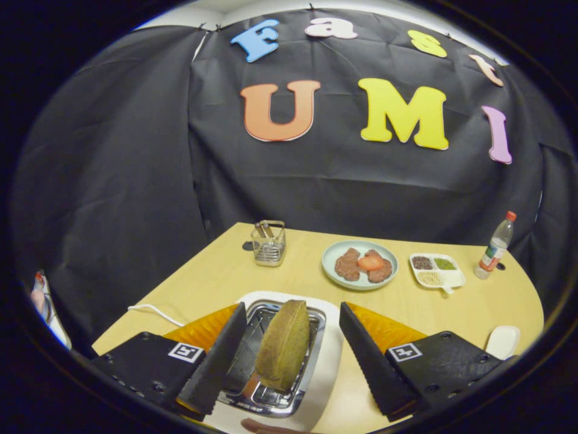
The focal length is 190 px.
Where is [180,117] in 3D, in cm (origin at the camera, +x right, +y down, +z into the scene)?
(-49.4, -51.1, 64.9)

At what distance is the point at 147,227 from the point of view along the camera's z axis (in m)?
0.625

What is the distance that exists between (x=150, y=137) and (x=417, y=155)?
103.9 centimetres

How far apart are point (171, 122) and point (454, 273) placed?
118.4 cm

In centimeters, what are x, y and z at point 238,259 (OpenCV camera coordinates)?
(-14.1, 13.2, 50.8)

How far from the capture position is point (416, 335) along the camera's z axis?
0.232 ft

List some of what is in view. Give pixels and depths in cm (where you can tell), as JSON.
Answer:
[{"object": "water bottle", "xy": [495, 247]}, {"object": "wooden table", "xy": [222, 271], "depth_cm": 45.2}]

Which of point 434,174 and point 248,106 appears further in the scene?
point 248,106

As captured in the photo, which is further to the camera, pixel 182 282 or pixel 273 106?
pixel 273 106

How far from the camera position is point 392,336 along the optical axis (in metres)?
0.077

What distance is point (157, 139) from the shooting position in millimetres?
589

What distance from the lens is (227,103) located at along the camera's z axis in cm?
67.5

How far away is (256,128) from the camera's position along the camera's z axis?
703mm

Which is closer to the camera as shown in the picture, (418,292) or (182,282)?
(418,292)

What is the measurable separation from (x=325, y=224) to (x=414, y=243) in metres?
0.354

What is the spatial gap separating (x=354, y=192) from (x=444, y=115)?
1.827 feet

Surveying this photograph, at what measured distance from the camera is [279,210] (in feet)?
2.579

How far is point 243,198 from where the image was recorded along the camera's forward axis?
815 mm
